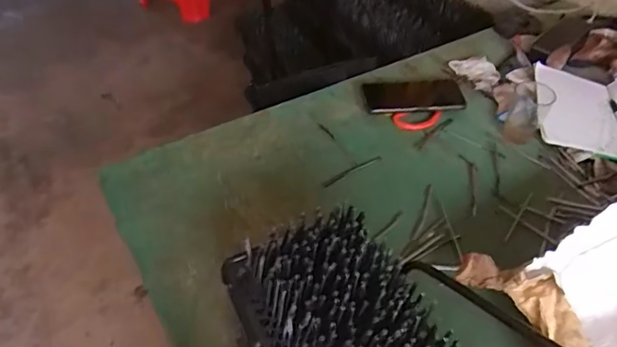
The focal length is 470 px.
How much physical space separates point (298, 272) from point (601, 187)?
496 millimetres

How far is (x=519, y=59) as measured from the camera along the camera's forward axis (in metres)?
0.886

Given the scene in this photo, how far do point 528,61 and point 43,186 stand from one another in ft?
4.607

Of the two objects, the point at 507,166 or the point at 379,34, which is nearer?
the point at 507,166

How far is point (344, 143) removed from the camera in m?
0.706

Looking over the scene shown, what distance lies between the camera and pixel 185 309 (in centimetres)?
53.4

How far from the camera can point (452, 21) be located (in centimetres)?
125.0

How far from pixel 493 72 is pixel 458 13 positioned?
502mm

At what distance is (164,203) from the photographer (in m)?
0.626

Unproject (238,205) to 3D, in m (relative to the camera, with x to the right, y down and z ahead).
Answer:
(-0.091, 0.041, 0.616)

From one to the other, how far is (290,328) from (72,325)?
0.982m

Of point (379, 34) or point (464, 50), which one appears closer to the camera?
point (464, 50)

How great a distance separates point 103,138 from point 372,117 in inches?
52.45

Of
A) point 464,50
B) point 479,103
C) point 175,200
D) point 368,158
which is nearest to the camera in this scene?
point 175,200

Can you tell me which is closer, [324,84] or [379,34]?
[324,84]

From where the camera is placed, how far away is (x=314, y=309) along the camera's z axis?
38.5 cm

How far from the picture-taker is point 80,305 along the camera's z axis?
1.196 metres

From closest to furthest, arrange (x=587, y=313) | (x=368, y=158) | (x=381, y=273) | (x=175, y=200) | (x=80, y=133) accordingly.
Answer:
(x=381, y=273), (x=587, y=313), (x=175, y=200), (x=368, y=158), (x=80, y=133)

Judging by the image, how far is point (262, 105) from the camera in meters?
0.787

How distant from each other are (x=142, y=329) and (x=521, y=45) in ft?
3.511

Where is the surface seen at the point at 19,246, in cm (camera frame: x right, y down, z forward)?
(-79.9, 20.1, 133.2)

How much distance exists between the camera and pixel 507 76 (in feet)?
2.652

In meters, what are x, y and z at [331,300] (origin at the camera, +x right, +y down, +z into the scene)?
(0.019, 0.104, 0.390)
